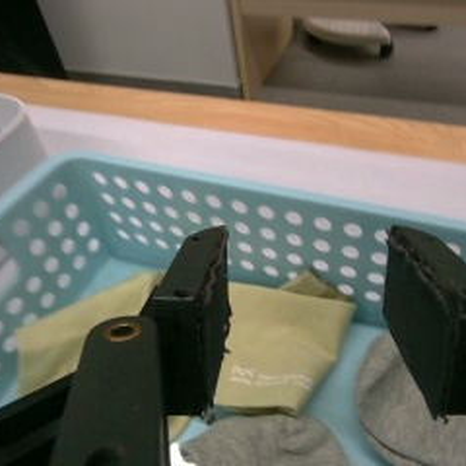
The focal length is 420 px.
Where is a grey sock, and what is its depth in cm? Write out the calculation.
Position in the image: (278, 439)
Endpoints: (193, 439), (334, 439)
Size in pixels = 334 − 193 = 141 px
True size ≈ 6.3 cm
Distance = focal length × true size / size in pixels = 420 × 6.3 / 141 = 18.8 cm
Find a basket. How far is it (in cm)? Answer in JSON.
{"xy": [92, 222], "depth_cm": 26.8}
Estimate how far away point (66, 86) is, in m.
0.51
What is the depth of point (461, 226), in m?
0.18
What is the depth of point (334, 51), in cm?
182.1
